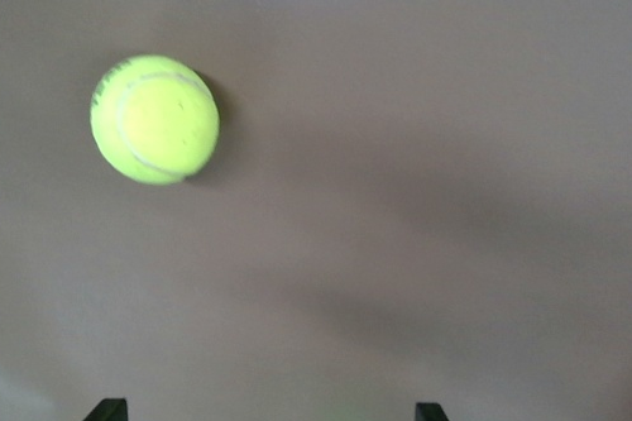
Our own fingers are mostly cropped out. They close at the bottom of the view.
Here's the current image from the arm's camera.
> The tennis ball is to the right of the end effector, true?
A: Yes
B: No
B
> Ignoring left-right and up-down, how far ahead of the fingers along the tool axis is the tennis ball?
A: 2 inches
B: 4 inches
B
